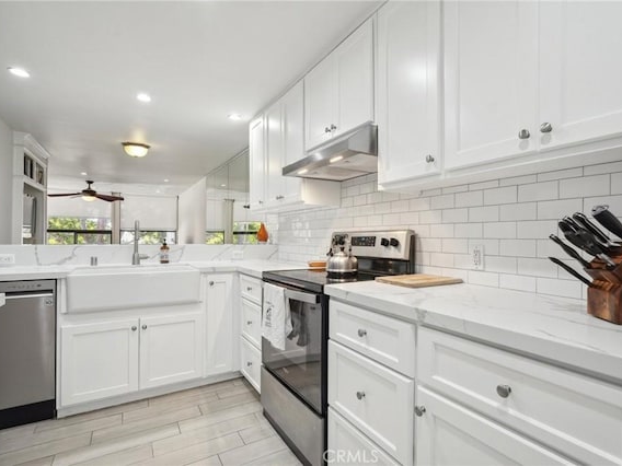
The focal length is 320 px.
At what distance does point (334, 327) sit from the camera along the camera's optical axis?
4.87 ft

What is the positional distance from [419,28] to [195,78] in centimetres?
165

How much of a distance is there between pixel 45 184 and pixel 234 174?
2023mm

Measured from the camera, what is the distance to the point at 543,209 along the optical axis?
130cm

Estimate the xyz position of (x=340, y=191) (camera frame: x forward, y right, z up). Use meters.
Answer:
(2.57, 0.23, 0.33)

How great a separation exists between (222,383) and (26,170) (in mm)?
3020

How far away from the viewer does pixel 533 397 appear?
766 millimetres

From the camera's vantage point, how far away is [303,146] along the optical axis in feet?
7.82

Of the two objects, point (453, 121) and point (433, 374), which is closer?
point (433, 374)

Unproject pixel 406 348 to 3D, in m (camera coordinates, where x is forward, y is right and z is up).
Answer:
(1.11, 0.33, -0.40)

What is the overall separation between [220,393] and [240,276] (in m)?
0.91

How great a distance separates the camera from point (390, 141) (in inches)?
64.6

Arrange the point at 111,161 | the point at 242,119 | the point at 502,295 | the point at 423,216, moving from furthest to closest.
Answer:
the point at 111,161 → the point at 242,119 → the point at 423,216 → the point at 502,295

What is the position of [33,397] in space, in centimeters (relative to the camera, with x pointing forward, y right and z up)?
(214, -177, -105)

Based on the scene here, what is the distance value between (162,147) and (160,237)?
3.94 ft

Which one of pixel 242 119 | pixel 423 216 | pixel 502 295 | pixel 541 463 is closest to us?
pixel 541 463

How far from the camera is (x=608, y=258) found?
0.88 metres

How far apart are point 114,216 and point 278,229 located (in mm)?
1750

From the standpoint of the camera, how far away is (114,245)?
289cm

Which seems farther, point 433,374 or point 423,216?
point 423,216

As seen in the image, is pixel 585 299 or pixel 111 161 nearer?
pixel 585 299

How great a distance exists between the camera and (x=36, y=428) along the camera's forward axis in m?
2.10

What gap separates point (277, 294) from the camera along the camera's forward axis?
1903 millimetres
